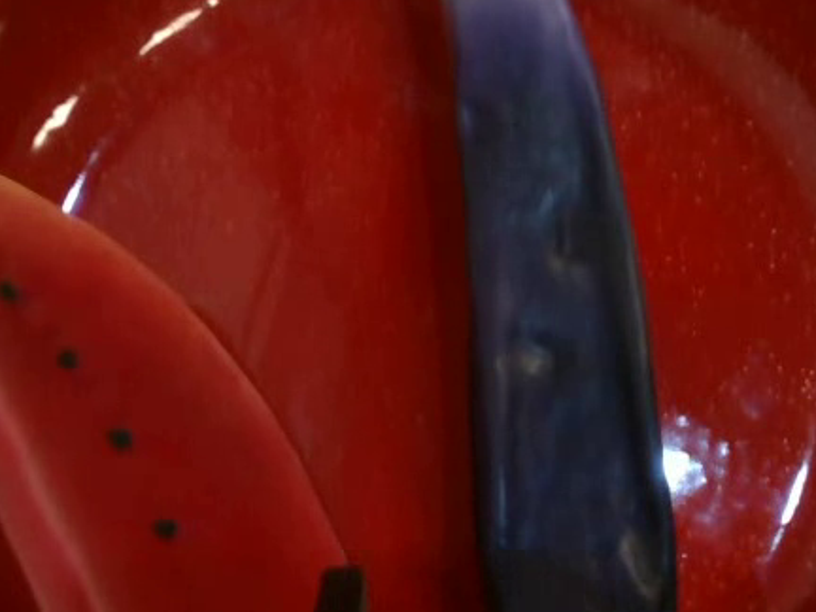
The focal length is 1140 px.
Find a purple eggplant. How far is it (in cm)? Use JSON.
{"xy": [569, 473], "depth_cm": 21.4}
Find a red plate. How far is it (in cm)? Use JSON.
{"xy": [235, 106], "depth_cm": 26.6}
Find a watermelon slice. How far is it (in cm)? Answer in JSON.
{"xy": [170, 535], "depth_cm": 19.4}
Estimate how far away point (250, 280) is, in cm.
26.1
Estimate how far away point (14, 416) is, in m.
0.18
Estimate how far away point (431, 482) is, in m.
0.25
